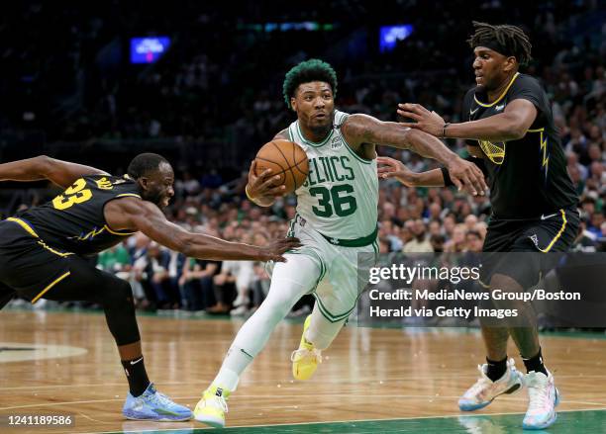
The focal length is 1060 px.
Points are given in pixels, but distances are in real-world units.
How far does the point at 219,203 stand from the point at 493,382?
16235mm

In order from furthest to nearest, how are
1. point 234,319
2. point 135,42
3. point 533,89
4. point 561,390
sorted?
point 135,42
point 234,319
point 561,390
point 533,89

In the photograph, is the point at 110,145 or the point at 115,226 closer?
the point at 115,226

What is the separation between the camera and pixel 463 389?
8.82m

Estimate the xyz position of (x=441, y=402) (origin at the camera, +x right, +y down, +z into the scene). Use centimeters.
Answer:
(103, 139, 791)

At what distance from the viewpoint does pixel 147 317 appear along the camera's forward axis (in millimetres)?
18578

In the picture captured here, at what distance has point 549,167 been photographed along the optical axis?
6.98 meters

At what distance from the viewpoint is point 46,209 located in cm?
708

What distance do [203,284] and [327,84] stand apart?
487 inches

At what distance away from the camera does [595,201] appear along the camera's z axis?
15250 millimetres

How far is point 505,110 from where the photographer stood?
657cm

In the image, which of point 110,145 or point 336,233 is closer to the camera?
point 336,233

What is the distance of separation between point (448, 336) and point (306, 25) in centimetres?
1813

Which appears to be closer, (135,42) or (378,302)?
(378,302)

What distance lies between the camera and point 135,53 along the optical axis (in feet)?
109

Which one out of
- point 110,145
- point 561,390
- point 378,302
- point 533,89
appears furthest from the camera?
point 110,145

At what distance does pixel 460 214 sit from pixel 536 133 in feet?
30.5

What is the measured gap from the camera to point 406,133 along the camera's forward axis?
644 cm

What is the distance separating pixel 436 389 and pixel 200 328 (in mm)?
7466

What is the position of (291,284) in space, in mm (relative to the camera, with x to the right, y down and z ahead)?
(-72, 428, 6746)

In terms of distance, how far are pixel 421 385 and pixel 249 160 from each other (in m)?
16.4

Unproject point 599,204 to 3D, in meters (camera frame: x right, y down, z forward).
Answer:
(4.26, -0.19, 15.27)

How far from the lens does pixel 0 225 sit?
22.9 feet
